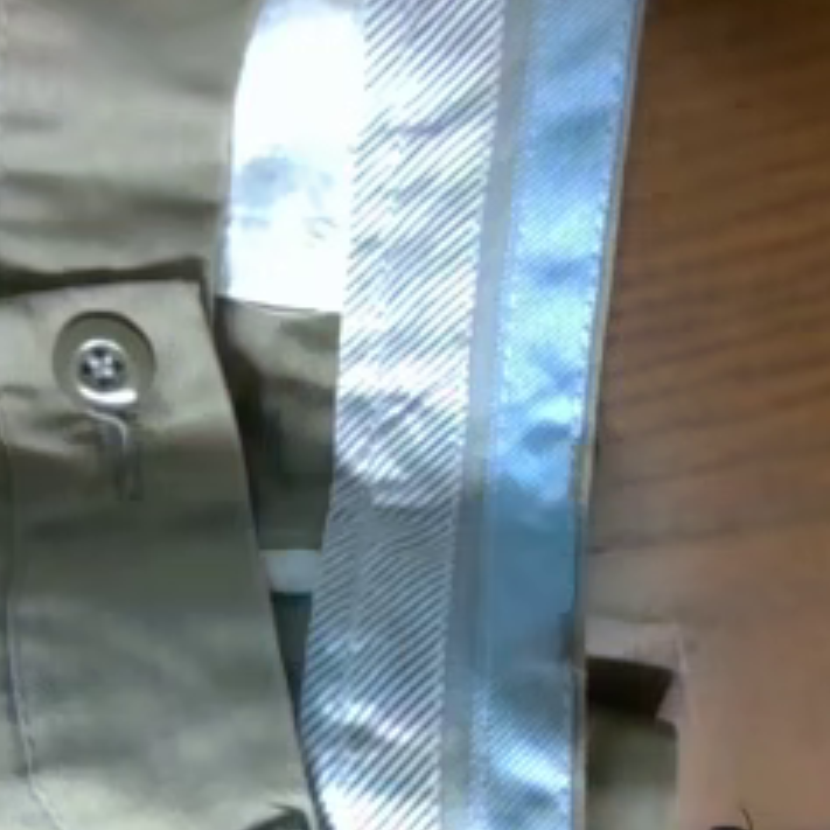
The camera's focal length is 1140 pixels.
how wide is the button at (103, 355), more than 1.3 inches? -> No.
